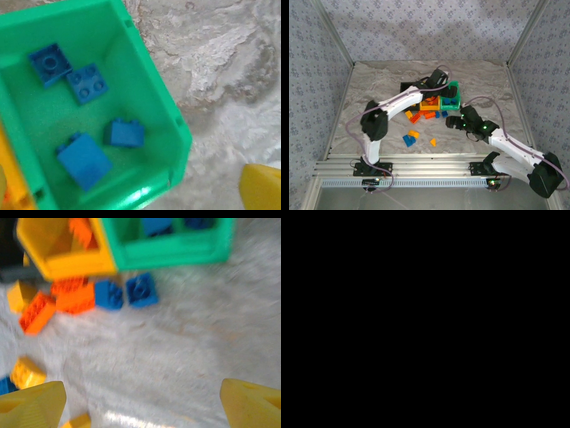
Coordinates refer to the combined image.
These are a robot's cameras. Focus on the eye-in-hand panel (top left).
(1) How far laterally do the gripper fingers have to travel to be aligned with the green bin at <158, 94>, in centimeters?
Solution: 2.9 centimeters right
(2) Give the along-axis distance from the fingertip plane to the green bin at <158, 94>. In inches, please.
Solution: 4.0 inches
